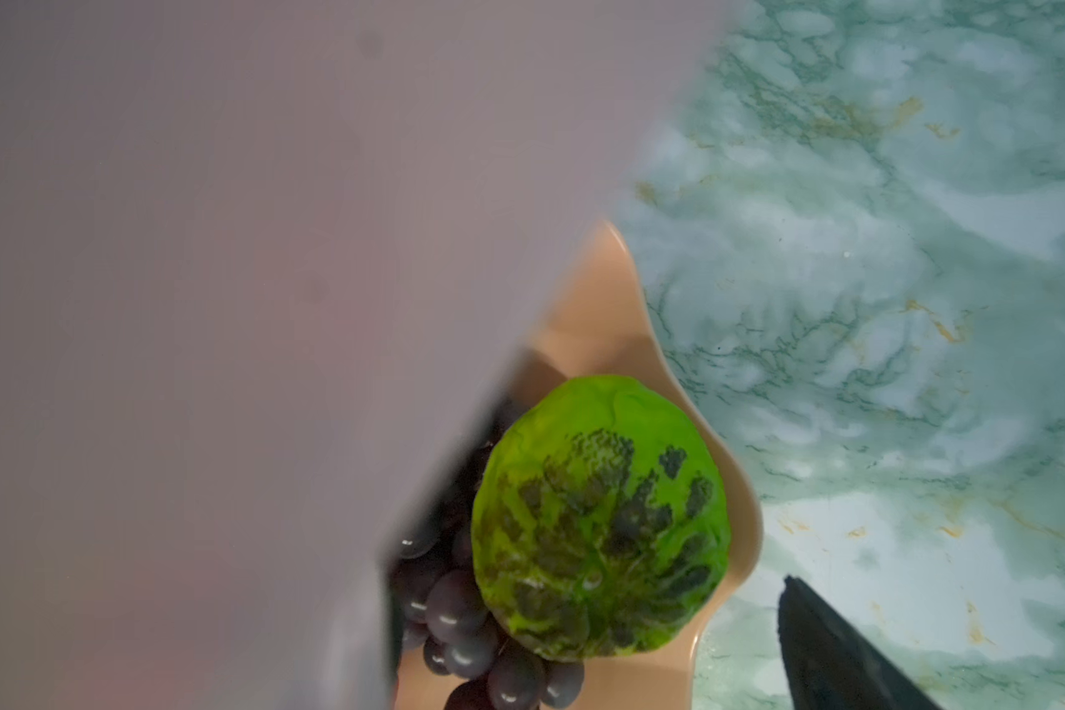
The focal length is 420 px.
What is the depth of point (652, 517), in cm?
9.7
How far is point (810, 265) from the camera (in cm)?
18.7
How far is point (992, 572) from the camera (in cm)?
17.9
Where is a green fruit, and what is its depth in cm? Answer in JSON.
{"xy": [598, 519], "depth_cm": 9.7}
